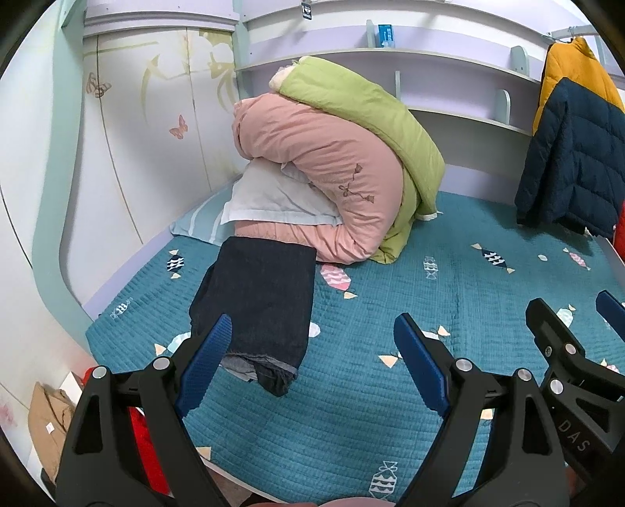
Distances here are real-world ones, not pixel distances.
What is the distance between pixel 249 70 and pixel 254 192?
0.73 metres

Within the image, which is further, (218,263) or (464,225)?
(464,225)

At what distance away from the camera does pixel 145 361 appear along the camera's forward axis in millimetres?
409

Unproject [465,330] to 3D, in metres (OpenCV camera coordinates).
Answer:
(0.336, 0.170, 0.430)

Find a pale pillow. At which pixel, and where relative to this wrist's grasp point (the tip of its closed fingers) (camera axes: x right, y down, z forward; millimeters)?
(270,199), offset (-113, -178, 493)

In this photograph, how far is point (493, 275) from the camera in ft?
1.78

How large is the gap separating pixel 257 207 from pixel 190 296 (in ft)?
1.00

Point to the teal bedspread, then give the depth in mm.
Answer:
(391,390), 360 mm

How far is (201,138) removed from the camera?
0.80 m

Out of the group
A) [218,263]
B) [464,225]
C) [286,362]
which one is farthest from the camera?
[464,225]

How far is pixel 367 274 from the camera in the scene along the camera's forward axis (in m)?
0.61

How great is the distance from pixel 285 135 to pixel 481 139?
828mm

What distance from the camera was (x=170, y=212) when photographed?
757mm

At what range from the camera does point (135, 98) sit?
0.47m

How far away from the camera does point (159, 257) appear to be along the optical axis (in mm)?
702

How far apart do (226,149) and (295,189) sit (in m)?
0.57

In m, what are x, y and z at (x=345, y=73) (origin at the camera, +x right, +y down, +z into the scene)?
(0.095, -0.525, 0.551)

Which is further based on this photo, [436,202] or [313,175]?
[436,202]

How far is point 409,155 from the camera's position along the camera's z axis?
1.782ft

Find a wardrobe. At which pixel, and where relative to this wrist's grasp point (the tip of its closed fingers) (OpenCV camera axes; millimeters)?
(149, 129), offset (-533, -439, 438)
